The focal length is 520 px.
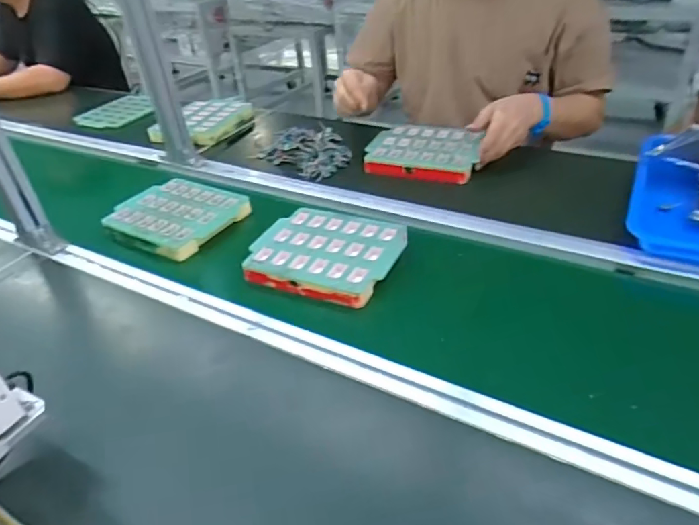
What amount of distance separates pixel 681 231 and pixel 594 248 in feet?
0.436

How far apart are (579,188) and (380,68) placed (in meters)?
0.543

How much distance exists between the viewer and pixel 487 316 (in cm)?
83.8

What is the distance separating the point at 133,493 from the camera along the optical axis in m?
0.562

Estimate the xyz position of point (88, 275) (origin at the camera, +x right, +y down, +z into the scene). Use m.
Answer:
(-0.430, 0.022, 0.865)

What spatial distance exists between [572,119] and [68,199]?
1533 millimetres

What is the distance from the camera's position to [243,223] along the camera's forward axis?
0.952 meters

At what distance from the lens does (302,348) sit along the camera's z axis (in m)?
0.659

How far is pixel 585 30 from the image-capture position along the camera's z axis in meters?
1.063

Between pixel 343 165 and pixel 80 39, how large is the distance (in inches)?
57.29

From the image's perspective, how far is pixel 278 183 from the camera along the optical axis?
1053mm

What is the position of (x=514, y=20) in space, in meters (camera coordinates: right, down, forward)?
(0.339, -0.497, 1.077)

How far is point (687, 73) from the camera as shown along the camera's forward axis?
6.769 ft

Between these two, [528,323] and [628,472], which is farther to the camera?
[528,323]

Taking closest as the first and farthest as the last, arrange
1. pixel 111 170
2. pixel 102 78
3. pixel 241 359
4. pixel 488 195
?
1. pixel 241 359
2. pixel 488 195
3. pixel 111 170
4. pixel 102 78

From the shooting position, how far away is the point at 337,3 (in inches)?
105.31

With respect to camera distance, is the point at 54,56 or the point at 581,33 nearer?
the point at 581,33

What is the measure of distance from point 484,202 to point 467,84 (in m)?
0.267

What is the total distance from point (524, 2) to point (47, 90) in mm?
1460

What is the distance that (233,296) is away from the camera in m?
0.814

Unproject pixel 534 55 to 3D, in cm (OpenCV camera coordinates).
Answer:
(38.5, -43.2, 109.2)

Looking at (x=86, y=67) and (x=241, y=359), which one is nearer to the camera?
(x=241, y=359)

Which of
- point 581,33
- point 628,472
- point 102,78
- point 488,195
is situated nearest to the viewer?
point 628,472
